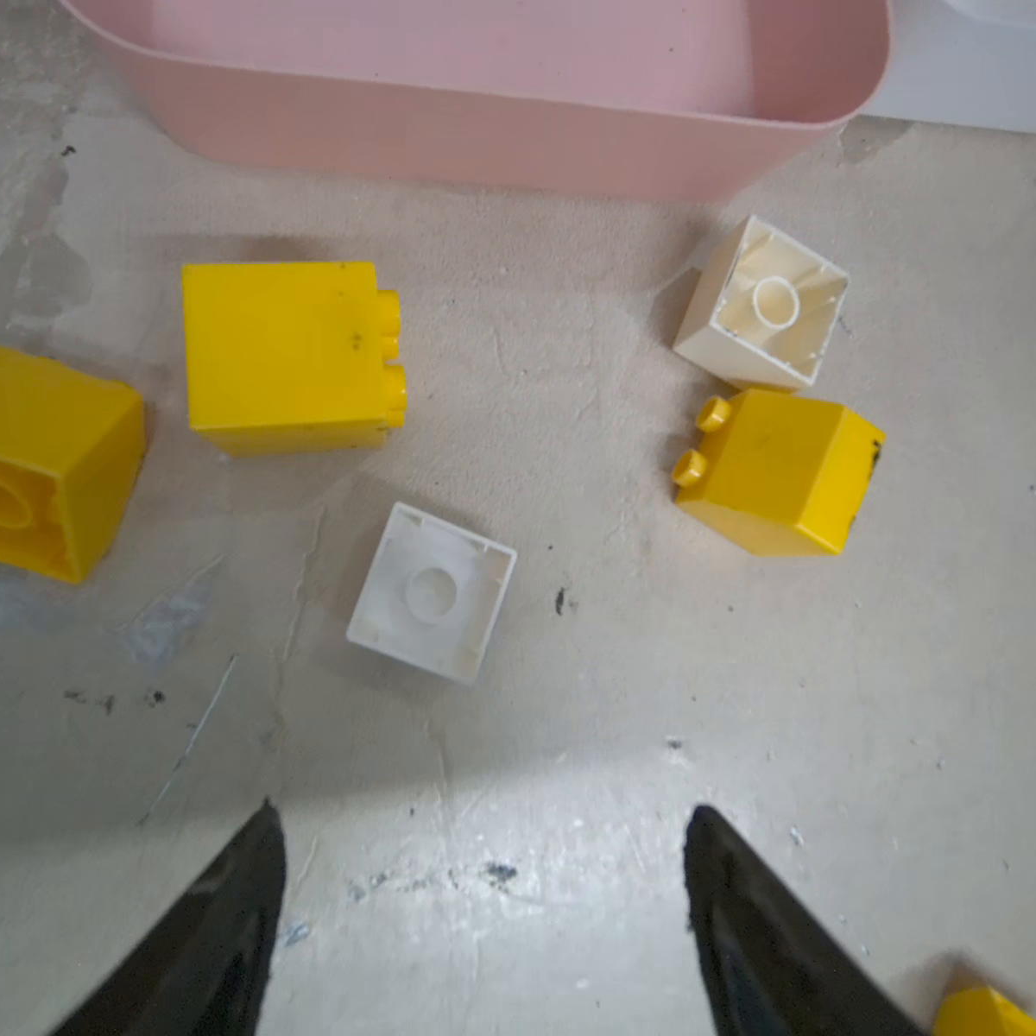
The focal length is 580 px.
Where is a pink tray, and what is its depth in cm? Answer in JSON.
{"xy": [622, 84], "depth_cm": 16.9}
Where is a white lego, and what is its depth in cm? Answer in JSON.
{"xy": [761, 318], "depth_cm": 14.8}
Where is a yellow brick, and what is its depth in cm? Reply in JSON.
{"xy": [294, 329], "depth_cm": 11.8}
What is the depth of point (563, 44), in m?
0.167
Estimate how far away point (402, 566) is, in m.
0.137
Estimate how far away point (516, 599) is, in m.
0.153
